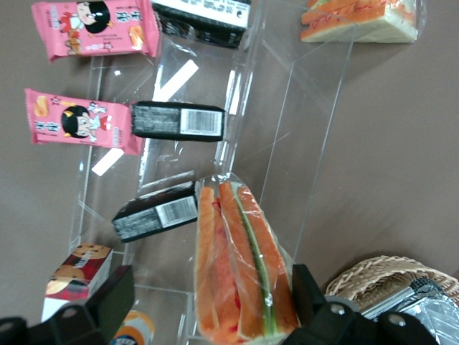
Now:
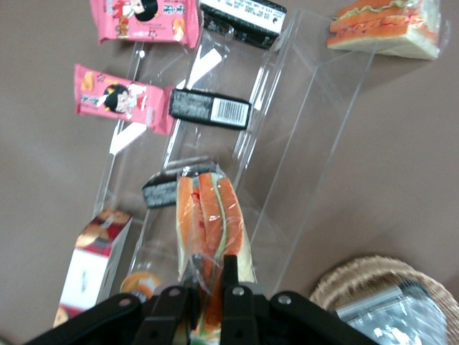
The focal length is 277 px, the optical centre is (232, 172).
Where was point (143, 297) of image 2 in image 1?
[130, 342]
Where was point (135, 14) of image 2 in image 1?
[86, 26]
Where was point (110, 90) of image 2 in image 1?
[68, 113]
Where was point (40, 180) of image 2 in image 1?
[5, 220]
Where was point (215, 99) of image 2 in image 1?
[183, 110]
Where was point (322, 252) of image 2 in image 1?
[324, 258]
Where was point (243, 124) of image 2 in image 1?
[218, 134]
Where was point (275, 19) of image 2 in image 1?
[239, 13]
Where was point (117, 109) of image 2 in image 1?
[79, 133]
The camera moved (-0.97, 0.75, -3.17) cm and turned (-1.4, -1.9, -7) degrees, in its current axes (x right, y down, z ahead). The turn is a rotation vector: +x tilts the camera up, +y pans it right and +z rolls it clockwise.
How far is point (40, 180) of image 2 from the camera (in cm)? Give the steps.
Match in image 1: (5, 220)
Lens distortion: small
Without the rotation = (5, 220) rotated by (1.4, 1.9, 7) degrees = (17, 185)
Parallax in x = 17 - 40 = -23 px
Pixels from centre = 17 - 232 = -215 px
Depth = (focal length * move right - pixels from centre * move ahead) / parallax = (277 * (-0.97) - (-215) * (-3.17)) / (-23) = (-268.69 - 681.55) / (-23) = -950.24 / (-23) = 41.3 cm
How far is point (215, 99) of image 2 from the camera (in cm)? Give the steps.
Match in image 1: (183, 110)
Lens distortion: small
Without the rotation = (183, 110) rotated by (1.4, 1.9, 7) degrees = (200, 98)
Parallax in x = 200 - 215 = -15 px
Pixels from centre = 200 - 232 = -32 px
Depth = (focal length * move right - pixels from centre * move ahead) / parallax = (277 * (-0.97) - (-32) * (-3.17)) / (-15) = (-268.69 - 101.44) / (-15) = -370.13 / (-15) = 24.7 cm
